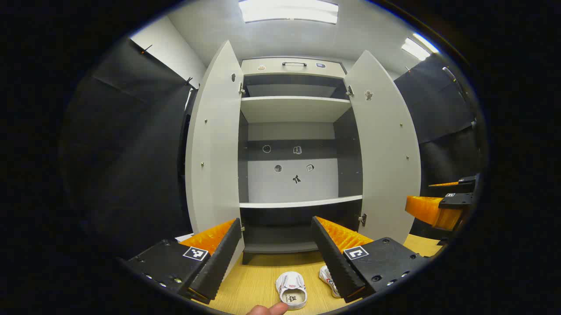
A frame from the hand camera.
The shoe cabinet located at [293, 109] appears at a camera distance of 57 centimeters.
Pixel [172, 158] appears at a camera distance of 73 centimeters.
Pixel [299, 69] appears at a camera distance of 52 centimeters.
Pixel [213, 244] appears at a camera distance of 9 centimeters.
Pixel [263, 152] appears at a camera distance of 70 centimeters.
Pixel [179, 189] appears at a camera distance of 75 centimeters.
